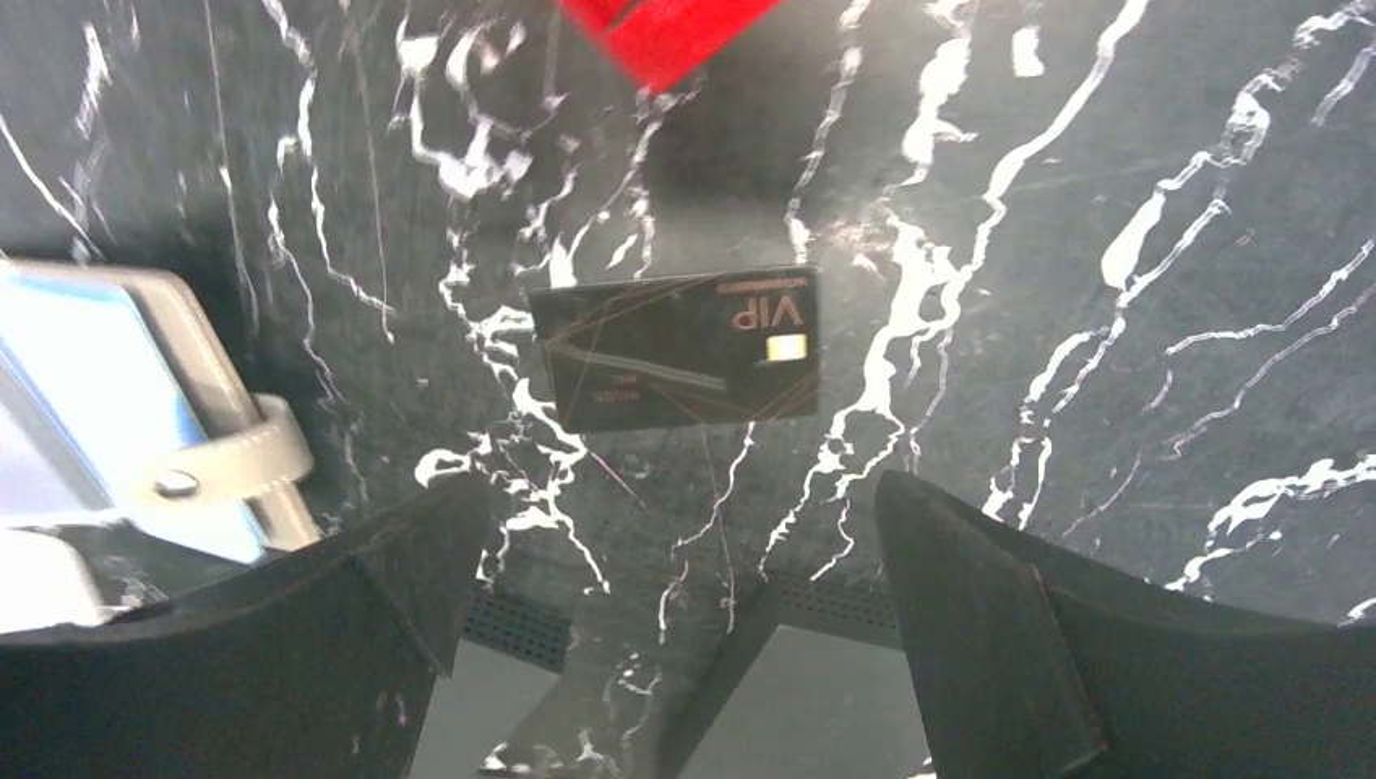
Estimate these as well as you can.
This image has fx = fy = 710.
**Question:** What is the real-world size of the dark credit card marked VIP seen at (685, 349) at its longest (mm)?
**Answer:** Roughly 84 millimeters

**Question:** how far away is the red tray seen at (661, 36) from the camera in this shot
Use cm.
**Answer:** Roughly 12.8 centimeters

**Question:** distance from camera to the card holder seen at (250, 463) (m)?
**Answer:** Roughly 0.195 meters

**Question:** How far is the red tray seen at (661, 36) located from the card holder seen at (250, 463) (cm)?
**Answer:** Roughly 15.9 centimeters

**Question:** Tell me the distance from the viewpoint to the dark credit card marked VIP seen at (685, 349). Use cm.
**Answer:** Roughly 21.7 centimeters

